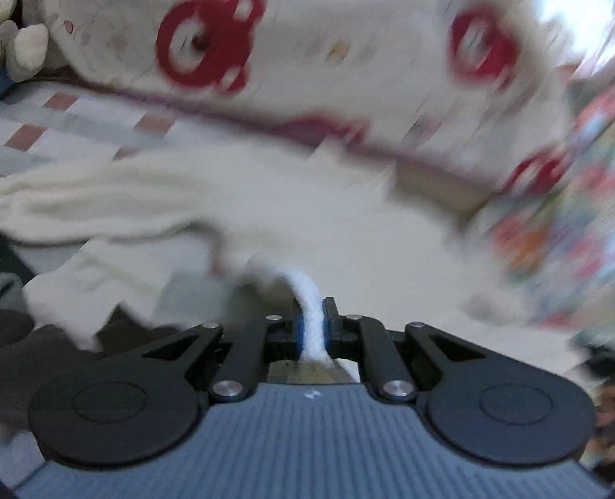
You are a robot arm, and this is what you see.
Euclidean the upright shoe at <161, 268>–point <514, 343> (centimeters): upright shoe not found
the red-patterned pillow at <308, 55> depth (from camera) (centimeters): 48.5
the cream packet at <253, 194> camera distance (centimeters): not in this picture
